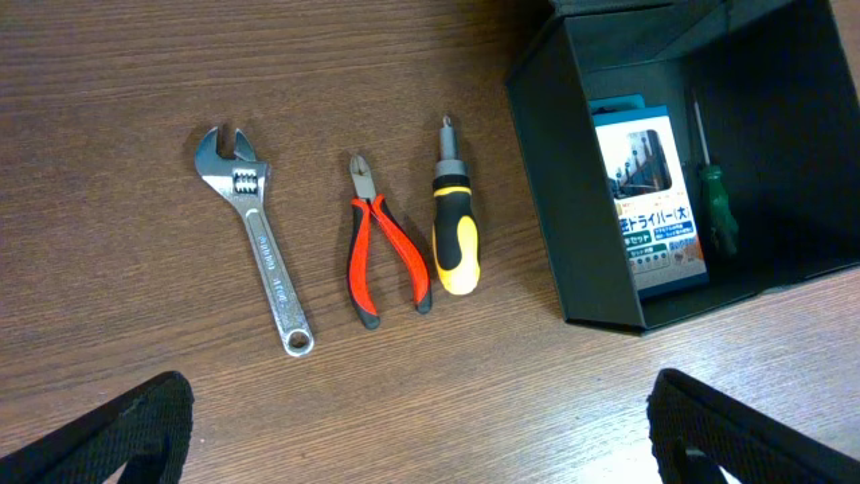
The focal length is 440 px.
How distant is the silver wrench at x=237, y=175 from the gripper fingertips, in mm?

219 millimeters

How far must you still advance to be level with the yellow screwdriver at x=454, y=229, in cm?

17.7 centimeters

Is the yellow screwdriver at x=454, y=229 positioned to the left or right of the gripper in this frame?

right

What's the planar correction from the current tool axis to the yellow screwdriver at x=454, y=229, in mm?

right: 15 millimeters, then down: 40 millimeters

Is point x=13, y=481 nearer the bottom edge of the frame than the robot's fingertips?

yes

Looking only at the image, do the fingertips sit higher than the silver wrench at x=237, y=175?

no

